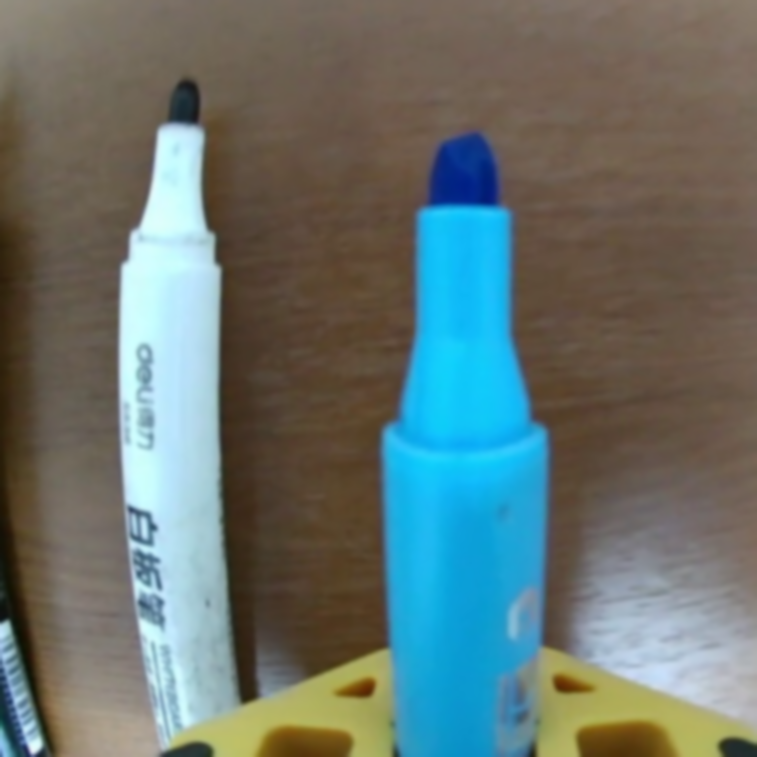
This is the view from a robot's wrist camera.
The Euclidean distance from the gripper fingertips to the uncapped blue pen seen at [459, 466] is 54 mm.
